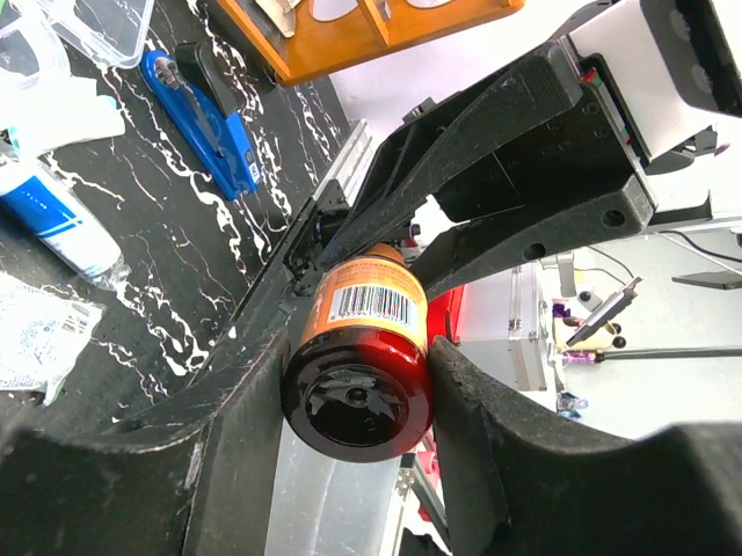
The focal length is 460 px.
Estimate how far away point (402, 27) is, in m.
0.504
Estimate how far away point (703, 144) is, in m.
0.286
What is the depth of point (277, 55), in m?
0.552
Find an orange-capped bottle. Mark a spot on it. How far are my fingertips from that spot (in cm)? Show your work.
Where the fingertips would meet: pixel (357, 339), depth ≈ 14.9 cm
Orange-capped bottle: pixel (356, 393), depth ≈ 12.8 cm
Forward = object depth - fingertip depth = 12.8 - 14.9 = -2.1 cm
Right of the fingertips ≈ 0.0 cm
Down from the fingertips ≈ 1.3 cm
Distance = √(forward² + right² + down²) = √((-2.1)² + 0.0² + 1.3²) = 2.5 cm
